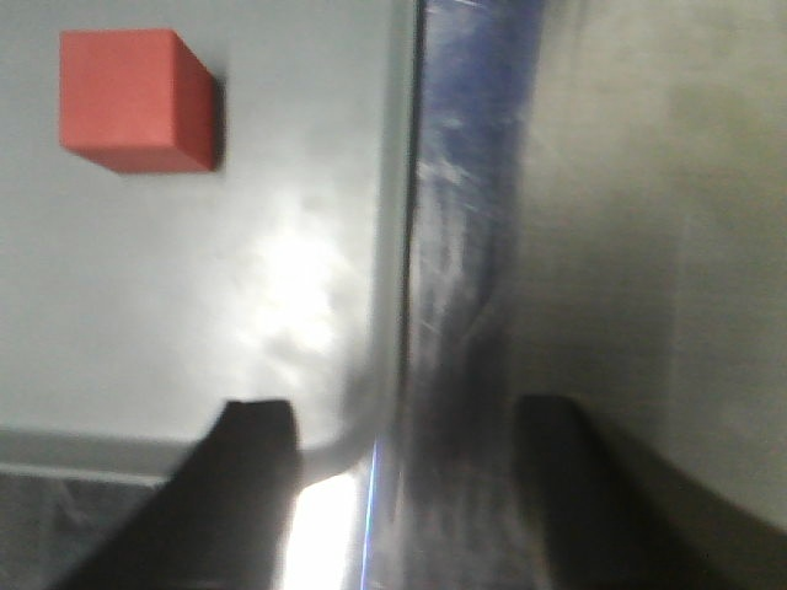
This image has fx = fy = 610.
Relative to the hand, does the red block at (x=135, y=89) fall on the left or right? left
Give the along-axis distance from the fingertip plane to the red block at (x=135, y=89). 9.7 cm
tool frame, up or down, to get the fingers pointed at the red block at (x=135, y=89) up
